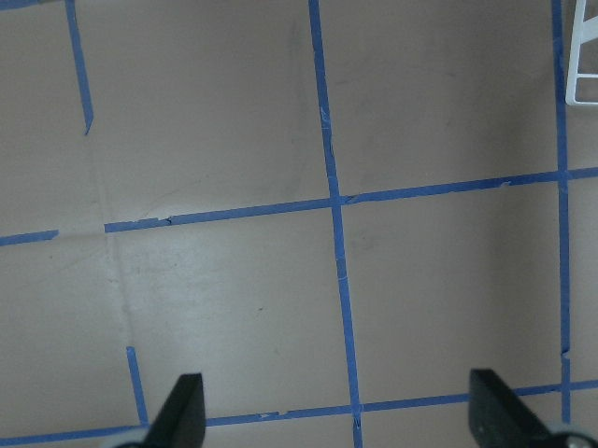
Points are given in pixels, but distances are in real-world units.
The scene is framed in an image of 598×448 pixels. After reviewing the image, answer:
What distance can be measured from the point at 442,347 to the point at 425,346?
0.019 m

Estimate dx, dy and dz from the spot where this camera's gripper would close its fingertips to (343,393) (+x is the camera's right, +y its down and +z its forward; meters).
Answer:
(0.037, 0.135, 0.334)

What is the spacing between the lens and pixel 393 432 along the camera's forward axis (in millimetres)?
500

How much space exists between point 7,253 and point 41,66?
0.206 m

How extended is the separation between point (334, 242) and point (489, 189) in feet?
0.564

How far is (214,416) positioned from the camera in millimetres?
503

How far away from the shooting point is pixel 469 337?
18.94 inches

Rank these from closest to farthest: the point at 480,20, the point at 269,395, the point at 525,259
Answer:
the point at 480,20 < the point at 525,259 < the point at 269,395

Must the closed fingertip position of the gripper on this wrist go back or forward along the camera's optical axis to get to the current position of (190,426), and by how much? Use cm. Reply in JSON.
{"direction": "back", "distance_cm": 3.2}

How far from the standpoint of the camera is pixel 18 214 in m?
0.471

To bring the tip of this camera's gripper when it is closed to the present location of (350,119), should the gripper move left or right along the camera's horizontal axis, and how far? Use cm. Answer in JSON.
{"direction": "right", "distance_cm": 4.0}

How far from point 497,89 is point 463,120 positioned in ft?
0.148

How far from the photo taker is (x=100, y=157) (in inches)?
18.11

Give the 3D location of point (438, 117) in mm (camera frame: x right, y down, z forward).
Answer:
(141, -110, 446)

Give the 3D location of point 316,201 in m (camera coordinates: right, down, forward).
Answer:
(0.016, -0.024, 0.462)

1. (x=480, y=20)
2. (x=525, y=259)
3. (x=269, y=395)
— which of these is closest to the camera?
(x=480, y=20)

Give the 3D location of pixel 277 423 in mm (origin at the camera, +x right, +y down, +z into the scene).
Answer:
(-26, 230, 502)

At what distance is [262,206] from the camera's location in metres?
0.464

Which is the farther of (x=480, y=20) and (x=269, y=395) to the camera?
(x=269, y=395)

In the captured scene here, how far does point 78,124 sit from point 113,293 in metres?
0.186

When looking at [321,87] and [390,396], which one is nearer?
[321,87]

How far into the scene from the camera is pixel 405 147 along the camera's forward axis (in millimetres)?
452

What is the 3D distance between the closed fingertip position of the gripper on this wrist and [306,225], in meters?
0.312

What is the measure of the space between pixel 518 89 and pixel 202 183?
33.9cm

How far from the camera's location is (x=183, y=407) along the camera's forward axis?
0.402 ft

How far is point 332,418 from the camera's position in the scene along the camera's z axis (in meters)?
0.499
